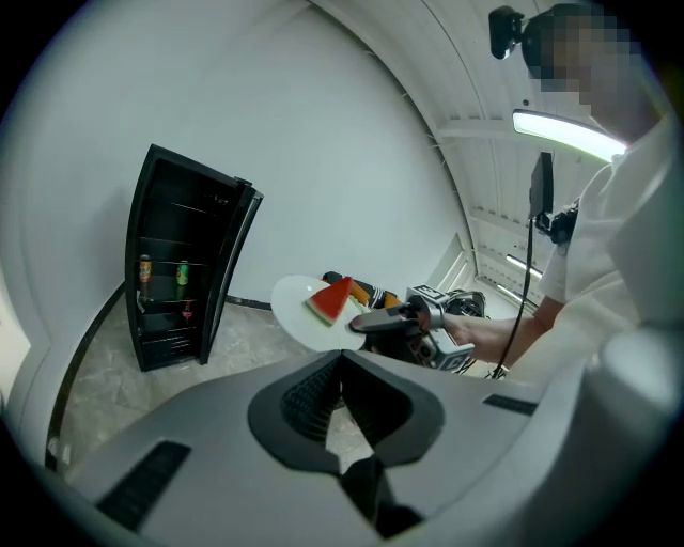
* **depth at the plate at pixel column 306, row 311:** 221 millimetres
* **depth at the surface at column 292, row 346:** 1380 millimetres
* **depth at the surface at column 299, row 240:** 1429 millimetres
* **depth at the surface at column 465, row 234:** 3167 millimetres
